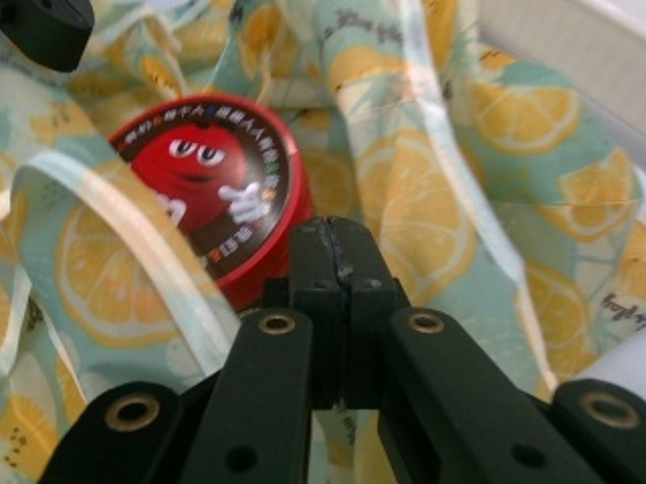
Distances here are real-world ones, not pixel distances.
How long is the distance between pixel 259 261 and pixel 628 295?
0.126 m

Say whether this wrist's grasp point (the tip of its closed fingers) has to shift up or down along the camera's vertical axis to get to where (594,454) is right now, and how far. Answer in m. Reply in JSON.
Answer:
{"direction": "down", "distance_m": 0.019}

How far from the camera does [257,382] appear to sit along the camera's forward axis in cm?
5.8

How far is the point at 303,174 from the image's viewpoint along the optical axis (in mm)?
115

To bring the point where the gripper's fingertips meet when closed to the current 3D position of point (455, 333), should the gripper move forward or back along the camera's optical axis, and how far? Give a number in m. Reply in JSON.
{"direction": "back", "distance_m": 0.043}

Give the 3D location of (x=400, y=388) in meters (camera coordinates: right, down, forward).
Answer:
(0.012, 0.023, 0.069)

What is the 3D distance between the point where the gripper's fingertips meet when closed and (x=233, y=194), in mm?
31

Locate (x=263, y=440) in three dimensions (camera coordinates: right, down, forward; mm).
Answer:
(-7, 22, 49)

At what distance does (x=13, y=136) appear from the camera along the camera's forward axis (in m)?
0.105

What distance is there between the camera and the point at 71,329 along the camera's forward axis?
90 millimetres

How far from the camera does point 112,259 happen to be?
3.36 inches

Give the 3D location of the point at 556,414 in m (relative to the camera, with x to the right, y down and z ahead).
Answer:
(0.030, 0.022, 0.058)

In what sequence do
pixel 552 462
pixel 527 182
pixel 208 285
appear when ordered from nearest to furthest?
pixel 552 462
pixel 208 285
pixel 527 182

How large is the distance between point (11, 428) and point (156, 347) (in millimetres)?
99

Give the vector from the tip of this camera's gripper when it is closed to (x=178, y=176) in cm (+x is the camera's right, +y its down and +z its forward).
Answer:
(-4.1, -2.4, 0.0)

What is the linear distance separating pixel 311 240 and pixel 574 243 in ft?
0.272

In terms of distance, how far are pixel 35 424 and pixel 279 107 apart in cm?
15.3

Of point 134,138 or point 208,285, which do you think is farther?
point 134,138

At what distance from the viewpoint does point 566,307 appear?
0.452ft

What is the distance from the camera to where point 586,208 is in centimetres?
12.8

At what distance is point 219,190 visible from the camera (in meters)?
0.110

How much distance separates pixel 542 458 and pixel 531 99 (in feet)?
0.382

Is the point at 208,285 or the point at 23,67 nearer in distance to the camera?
the point at 208,285

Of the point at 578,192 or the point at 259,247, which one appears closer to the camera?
the point at 259,247

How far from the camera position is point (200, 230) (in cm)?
10.6

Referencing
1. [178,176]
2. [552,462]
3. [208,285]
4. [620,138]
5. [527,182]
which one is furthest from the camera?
[620,138]

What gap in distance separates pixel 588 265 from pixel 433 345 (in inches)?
3.50
